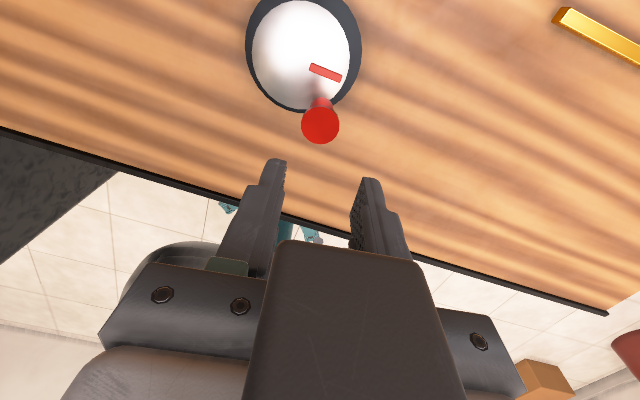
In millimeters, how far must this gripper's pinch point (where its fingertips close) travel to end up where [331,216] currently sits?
204

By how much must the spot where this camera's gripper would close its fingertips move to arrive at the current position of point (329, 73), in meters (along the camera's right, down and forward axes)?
(0.007, -0.090, 0.052)

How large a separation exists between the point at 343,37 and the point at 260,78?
0.071 metres

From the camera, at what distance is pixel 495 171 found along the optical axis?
1.033 ft

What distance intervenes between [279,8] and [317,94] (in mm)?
64

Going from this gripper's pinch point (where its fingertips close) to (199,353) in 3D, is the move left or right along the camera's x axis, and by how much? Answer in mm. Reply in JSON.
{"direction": "left", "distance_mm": 25}

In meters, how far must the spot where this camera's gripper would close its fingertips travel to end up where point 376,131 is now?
0.161

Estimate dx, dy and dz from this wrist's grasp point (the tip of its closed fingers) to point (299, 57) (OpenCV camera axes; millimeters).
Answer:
(-16, -101, 50)

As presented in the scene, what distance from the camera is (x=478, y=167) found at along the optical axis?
31.3 cm

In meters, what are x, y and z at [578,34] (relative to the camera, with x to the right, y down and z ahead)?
(0.214, -0.137, 0.229)

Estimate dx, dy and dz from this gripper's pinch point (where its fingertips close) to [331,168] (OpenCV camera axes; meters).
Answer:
(0.013, -0.030, 0.161)

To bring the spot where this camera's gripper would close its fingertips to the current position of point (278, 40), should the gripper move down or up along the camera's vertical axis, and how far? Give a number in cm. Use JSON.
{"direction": "up", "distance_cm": 11.1}

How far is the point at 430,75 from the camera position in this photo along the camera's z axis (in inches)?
10.19

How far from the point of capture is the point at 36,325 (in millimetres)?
2218

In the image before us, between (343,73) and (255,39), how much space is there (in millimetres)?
71

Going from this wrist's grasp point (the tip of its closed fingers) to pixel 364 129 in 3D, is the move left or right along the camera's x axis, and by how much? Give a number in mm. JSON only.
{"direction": "right", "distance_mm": 47}

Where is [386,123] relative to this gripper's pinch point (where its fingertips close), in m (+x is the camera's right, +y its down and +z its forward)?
(0.069, -0.073, 0.128)

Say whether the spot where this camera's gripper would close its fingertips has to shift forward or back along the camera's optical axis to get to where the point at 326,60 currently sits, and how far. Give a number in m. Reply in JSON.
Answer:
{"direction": "forward", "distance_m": 0.051}

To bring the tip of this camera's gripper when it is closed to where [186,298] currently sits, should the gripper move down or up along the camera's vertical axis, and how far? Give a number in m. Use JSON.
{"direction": "down", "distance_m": 0.029}

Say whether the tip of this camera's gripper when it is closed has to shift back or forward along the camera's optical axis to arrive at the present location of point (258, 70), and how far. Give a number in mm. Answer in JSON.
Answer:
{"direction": "forward", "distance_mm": 61}
